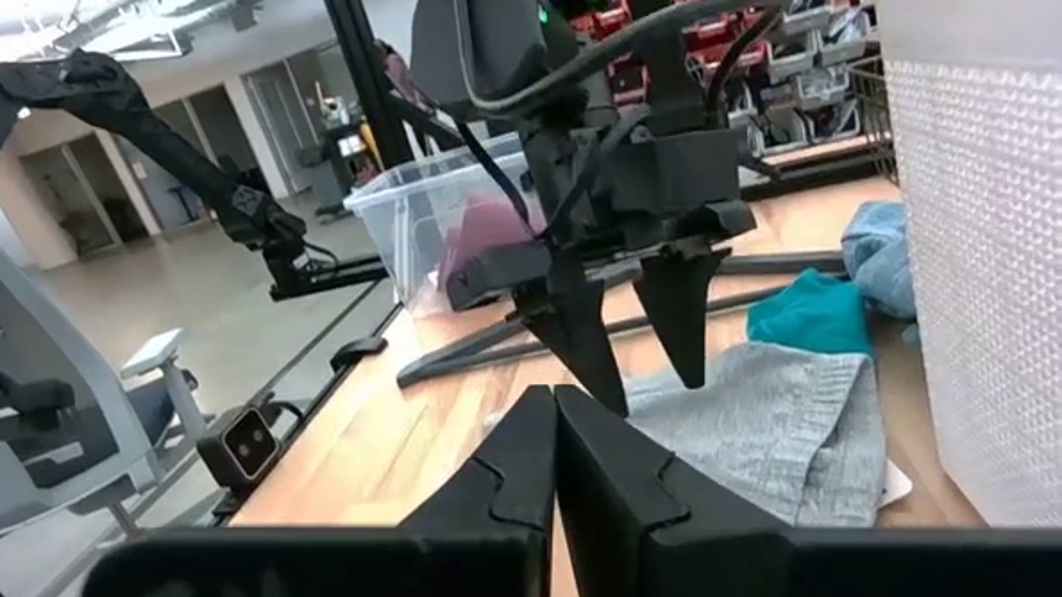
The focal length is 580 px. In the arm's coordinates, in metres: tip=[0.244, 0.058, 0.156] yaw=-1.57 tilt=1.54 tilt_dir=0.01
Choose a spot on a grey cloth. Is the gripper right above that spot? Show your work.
Grey cloth: at (778, 422)
Going straight down, the gripper lands: below the image
Offset right in the image ≈ 0.103 m
Offset up in the image ≈ 0.171 m
Image right, in the arm's axes = (cos(yaw), sin(yaw)) = (cos(-1.57), sin(-1.57)) = (0.001, -1.000)
Image up, in the arm's axes = (-sin(yaw), cos(yaw)) = (1.000, 0.001)
Move = offset right · image right + offset up · image up = 0.103 · (0.001, -1.000) + 0.171 · (1.000, 0.001) = (0.171, -0.103) m
Target = tip + move = (0.244, 0.058) + (0.171, -0.103) = (0.415, -0.045) m
Length of the move = √(0.171² + (-0.103)²) = 0.200 m
Lined up (within 0.02 m)? 0.200 ≥ 0.02, so no
